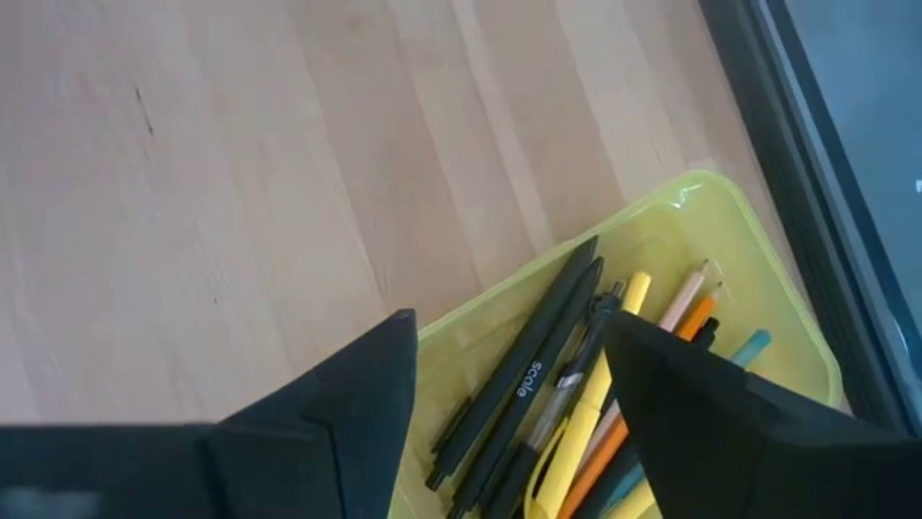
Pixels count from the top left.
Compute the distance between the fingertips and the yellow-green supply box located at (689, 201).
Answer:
19.4 centimetres
